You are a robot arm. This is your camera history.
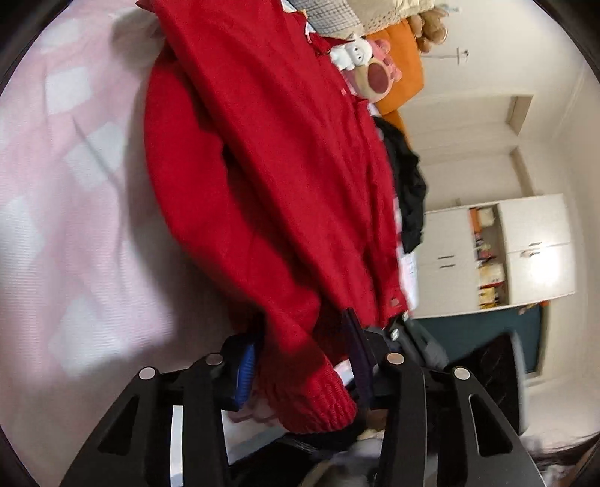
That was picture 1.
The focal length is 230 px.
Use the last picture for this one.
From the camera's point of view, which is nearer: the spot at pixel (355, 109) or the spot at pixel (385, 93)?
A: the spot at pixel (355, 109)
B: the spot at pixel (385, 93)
A
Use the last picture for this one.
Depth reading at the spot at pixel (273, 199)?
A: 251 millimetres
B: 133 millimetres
B
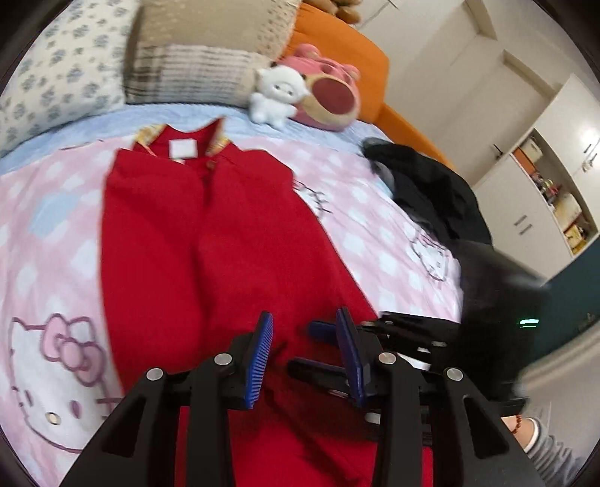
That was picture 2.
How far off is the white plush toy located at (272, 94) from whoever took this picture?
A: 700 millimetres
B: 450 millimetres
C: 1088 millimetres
B
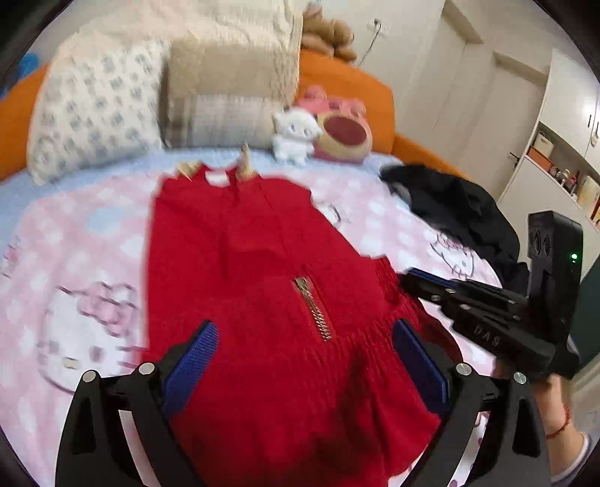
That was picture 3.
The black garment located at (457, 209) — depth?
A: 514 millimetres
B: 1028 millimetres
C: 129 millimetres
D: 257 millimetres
A
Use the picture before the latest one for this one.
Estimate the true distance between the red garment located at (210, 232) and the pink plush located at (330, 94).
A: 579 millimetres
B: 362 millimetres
A
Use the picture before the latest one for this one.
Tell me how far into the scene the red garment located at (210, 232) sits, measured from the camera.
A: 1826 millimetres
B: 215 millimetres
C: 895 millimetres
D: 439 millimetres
B
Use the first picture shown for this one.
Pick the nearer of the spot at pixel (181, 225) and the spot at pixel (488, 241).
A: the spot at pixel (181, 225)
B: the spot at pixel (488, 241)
A
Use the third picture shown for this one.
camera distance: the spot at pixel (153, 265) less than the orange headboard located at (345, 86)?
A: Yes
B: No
A
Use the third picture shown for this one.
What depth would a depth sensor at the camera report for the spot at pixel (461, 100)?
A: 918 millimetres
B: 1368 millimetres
B
